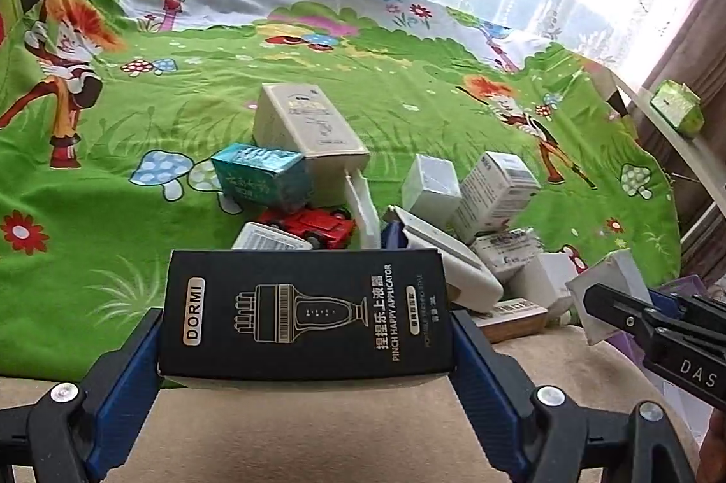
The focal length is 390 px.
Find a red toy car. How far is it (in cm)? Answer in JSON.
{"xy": [329, 230], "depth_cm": 22.5}
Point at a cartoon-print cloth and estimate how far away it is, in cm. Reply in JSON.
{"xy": [63, 175], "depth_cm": 25.4}
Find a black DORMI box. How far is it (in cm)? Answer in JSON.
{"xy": [243, 316], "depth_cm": 10.1}
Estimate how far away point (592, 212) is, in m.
0.386
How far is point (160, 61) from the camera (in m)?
0.404
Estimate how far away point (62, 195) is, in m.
0.239
